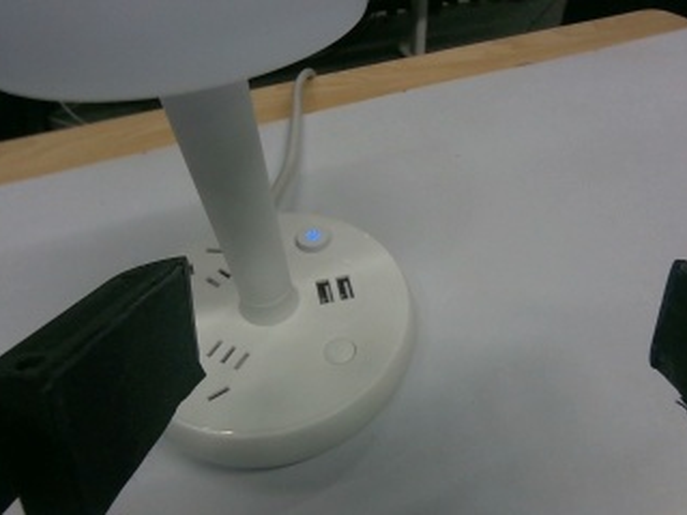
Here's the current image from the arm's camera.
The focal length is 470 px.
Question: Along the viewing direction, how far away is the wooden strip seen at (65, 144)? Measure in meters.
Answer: Roughly 0.370 m from the viewpoint.

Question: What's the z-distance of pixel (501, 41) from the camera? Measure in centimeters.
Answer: 46.3 cm, roughly.

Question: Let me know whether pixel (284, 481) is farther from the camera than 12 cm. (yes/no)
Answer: Yes.

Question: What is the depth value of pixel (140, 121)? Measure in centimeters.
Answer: Maybe 39.1 cm.

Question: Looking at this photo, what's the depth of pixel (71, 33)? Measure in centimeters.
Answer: Estimated at 8.1 cm.

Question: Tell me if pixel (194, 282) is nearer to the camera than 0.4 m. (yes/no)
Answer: Yes.

